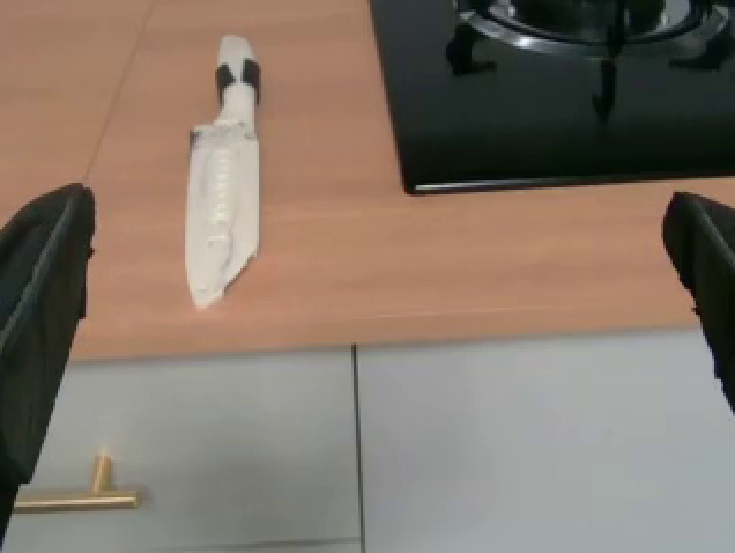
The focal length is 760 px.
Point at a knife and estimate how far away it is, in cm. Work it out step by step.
Position in the image: (220, 172)
Endpoints: (188, 171), (258, 172)
Size in pixels = √((258 − 188)² + (172 − 171)²) = 70 px
Physical size ≈ 4.3 cm
Distance from the camera = focal length × physical size ÷ size in pixels = 760 × 4.3 ÷ 70 = 46.7 cm
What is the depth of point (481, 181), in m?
0.438
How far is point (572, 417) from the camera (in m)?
0.485
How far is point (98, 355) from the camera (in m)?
0.383
